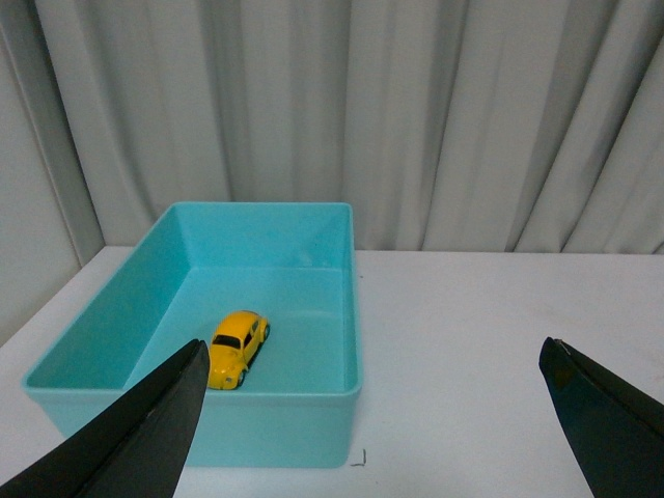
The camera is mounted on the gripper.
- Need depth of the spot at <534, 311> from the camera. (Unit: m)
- 0.534 metres.
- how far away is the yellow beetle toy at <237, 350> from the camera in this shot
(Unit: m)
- Its depth is about 0.387 metres.
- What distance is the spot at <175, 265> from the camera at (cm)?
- Somewhere near 54.7 centimetres.
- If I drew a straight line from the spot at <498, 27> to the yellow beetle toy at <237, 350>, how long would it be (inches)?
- My estimate is 17.2 inches.
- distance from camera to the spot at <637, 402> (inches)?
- That's 3.0 inches.
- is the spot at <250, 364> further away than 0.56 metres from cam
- No.
